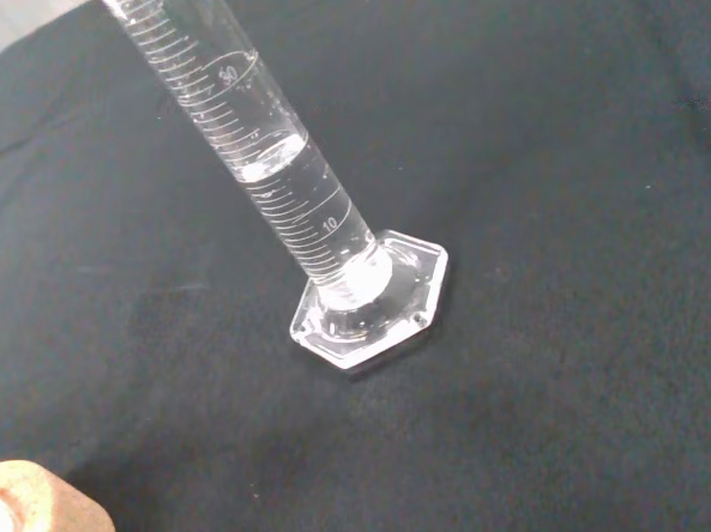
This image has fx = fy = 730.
Which has more distance from the camera: the tube @ [277, 183] or the surface at [73, 52]?
A: the tube @ [277, 183]
B: the surface at [73, 52]
-> B
Of the surface at [660, 14] and the surface at [17, 195], which sits deeper in the scene?
A: the surface at [660, 14]
B: the surface at [17, 195]
-> B
Okay, the surface at [540, 503] versus the surface at [421, 159]: which one's closer to the camera?
A: the surface at [421, 159]
B: the surface at [540, 503]
-> B
